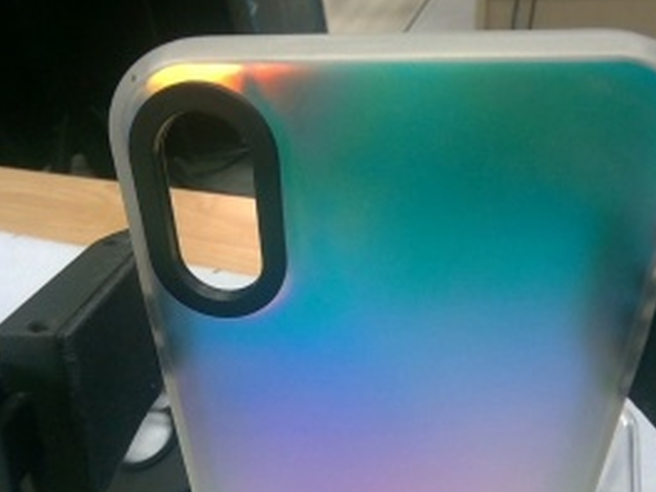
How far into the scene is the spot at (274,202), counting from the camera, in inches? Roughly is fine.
3

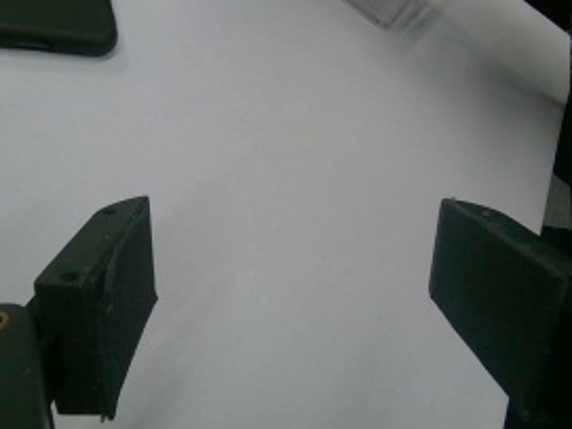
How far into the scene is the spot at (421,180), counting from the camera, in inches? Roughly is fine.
11

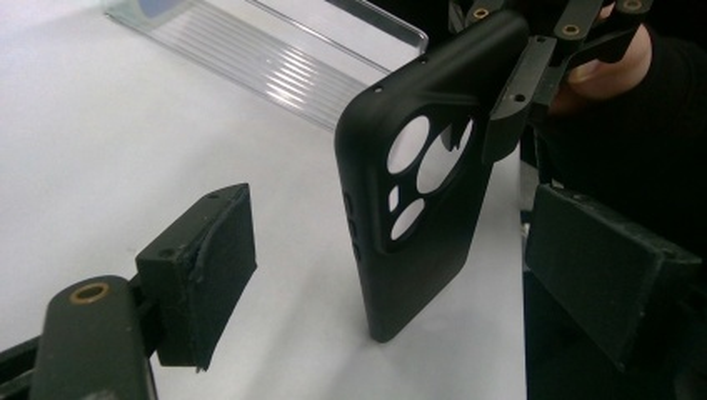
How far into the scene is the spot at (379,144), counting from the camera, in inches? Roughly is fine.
4

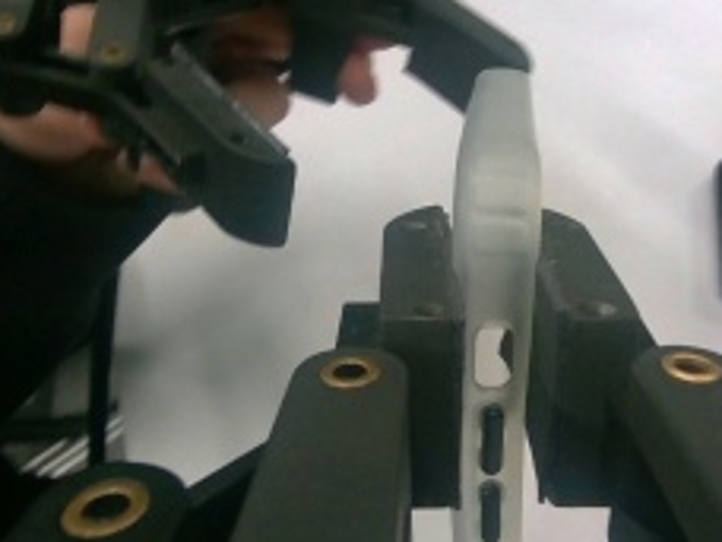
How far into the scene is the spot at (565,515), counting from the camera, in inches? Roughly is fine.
8

